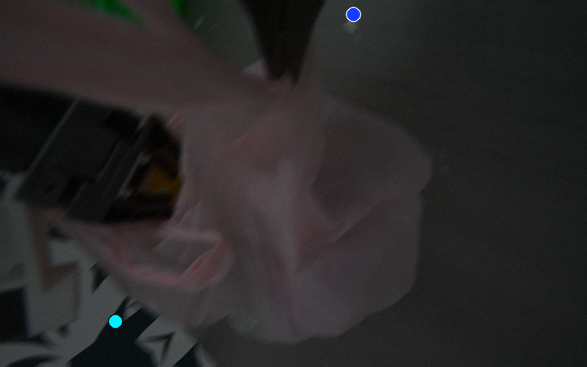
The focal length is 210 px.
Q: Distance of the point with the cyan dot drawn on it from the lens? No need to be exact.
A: Depth: 52cm.
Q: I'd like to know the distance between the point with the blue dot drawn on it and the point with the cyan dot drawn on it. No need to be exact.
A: Somewhere around 75cm.
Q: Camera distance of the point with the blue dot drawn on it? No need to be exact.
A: Roughly 17cm from the viewpoint.
